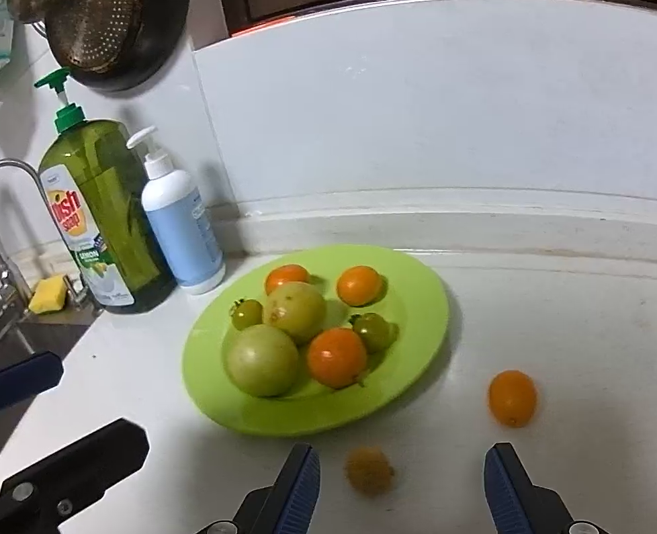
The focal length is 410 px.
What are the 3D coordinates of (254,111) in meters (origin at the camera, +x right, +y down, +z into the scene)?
(-0.079, -0.161, 0.402)

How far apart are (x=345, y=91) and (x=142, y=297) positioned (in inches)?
11.87

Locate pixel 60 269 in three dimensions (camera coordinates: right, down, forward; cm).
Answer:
(-50.2, -2.1, 65.5)

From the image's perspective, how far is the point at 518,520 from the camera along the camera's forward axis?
0.070m

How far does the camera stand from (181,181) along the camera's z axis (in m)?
0.390

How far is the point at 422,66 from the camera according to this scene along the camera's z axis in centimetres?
32.6

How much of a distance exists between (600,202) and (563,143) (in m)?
0.068

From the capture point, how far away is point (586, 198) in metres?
0.331

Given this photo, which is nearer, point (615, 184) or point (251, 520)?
point (251, 520)

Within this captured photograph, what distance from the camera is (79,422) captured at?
31.9 cm

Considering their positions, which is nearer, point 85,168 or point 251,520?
point 251,520

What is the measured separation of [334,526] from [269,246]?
0.332 metres

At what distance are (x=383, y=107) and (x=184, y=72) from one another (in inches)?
8.62

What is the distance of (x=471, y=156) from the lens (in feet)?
1.170

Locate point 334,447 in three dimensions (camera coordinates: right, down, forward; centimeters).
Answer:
(0.2, 11.2, 24.3)

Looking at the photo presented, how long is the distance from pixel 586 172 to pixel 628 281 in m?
0.108

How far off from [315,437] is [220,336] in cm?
13.8

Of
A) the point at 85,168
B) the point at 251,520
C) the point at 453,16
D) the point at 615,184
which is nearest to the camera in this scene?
the point at 251,520

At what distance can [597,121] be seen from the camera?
0.958 ft

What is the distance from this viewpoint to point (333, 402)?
25.6 centimetres

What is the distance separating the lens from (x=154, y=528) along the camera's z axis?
0.216m

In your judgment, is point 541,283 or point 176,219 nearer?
point 541,283

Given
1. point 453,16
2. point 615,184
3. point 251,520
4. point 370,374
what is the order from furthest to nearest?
point 615,184 → point 453,16 → point 370,374 → point 251,520
